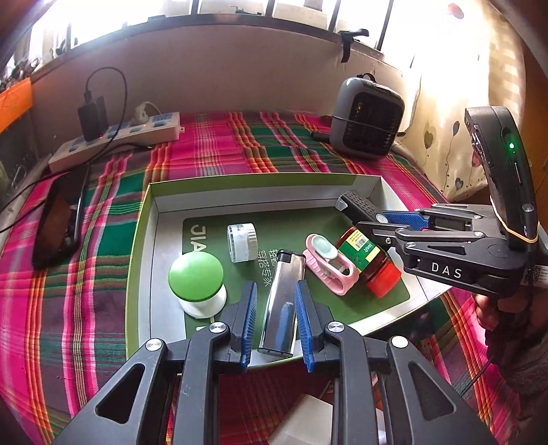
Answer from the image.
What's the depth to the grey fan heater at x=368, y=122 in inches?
10.6in.
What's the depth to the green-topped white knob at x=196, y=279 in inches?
4.4in.
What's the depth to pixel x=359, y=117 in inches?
10.4in.
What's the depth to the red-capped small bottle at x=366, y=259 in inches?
5.7in.
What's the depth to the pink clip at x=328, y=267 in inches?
5.6in.
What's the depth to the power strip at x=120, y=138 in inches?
9.1in.
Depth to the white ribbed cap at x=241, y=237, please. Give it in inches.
5.6in.
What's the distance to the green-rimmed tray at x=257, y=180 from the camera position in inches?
7.2in.
